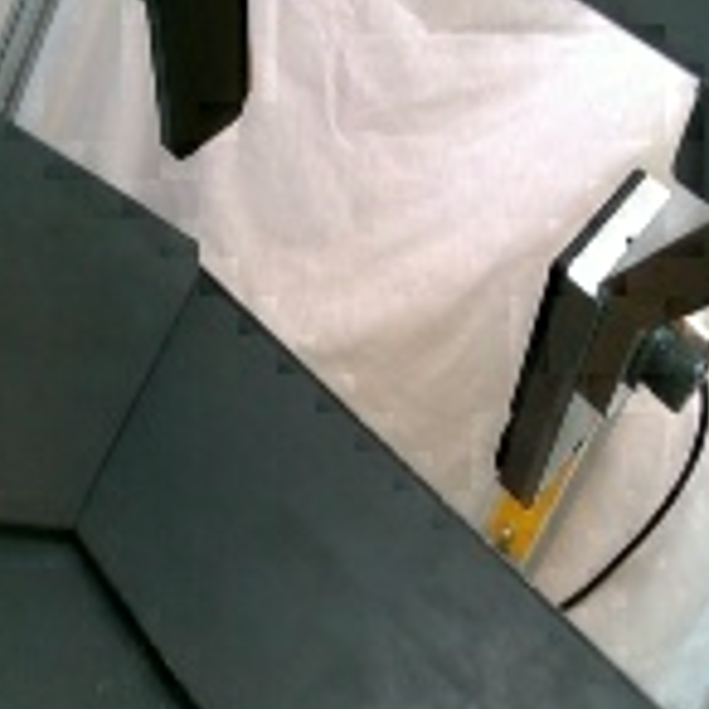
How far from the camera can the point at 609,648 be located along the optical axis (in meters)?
0.56

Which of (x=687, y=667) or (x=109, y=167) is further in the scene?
(x=109, y=167)

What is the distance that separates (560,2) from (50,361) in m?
0.48

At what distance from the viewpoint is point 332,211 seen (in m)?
0.71

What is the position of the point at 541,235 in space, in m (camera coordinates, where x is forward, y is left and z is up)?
(0.613, -0.145, 0.069)

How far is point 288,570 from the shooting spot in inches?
19.22

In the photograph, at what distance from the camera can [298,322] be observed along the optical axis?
0.68 metres

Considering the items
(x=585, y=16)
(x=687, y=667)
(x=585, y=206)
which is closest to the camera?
(x=687, y=667)

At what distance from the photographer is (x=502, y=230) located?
2.070 feet

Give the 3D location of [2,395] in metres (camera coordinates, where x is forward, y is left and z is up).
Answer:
(0.459, 0.220, -0.019)

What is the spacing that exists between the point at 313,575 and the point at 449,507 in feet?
0.34

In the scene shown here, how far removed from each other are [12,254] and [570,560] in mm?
433

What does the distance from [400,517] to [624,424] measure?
190 millimetres

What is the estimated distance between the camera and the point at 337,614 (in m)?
0.47

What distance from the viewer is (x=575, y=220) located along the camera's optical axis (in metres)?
0.60

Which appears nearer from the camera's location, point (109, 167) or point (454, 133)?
point (454, 133)

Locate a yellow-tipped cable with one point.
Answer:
[682, 488]

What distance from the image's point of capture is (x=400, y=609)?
0.48 m
